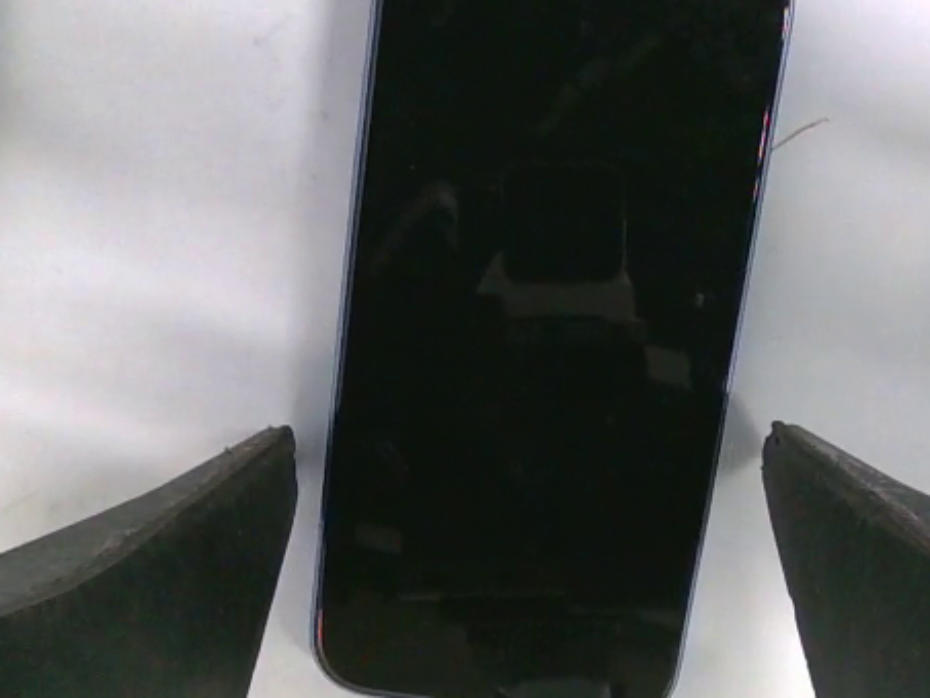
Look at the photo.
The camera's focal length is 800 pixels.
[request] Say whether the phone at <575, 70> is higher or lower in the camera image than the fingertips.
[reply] higher
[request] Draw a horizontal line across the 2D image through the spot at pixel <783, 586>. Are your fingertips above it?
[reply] yes
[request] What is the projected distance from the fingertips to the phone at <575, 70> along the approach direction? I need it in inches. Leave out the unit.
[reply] 1.6
